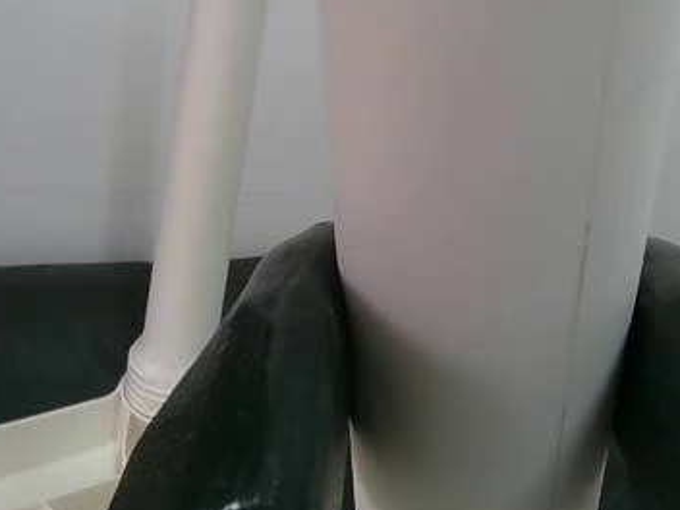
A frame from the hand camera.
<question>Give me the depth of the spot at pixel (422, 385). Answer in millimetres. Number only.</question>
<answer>77</answer>
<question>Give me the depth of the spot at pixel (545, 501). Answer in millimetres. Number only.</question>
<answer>82</answer>
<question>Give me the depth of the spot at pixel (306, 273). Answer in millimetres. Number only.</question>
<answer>79</answer>
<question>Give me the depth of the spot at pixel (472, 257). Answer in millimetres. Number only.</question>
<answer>69</answer>
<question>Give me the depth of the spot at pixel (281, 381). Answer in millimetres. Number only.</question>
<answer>65</answer>
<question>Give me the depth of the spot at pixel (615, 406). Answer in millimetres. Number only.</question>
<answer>79</answer>
